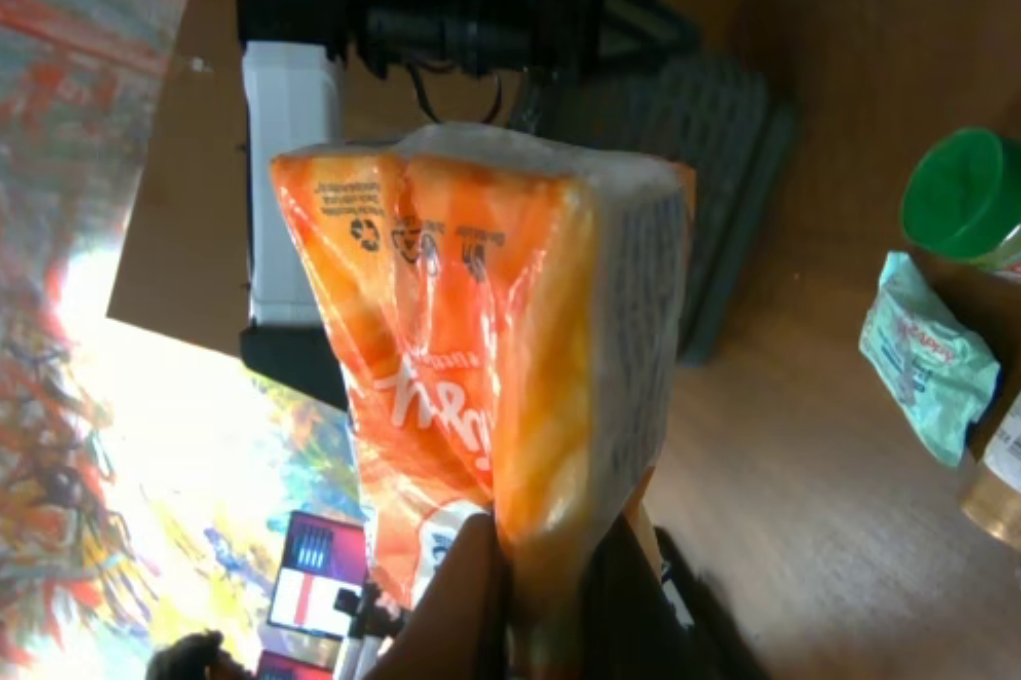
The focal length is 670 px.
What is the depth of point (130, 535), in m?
2.891
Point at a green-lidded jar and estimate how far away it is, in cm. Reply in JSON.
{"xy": [1009, 208], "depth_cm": 32.4}
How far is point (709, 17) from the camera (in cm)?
101.3
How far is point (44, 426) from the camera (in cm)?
282.3
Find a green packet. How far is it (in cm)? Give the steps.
Position in the image: (933, 358)
Endpoints: (879, 283), (973, 423)
Span in the image = √((973 - 879)² + (423 - 283)²) = 169 px
Physical span ≈ 10.6 cm
Distance = focal length × physical span / span in the image = 670 × 10.6 / 169 = 42.0 cm
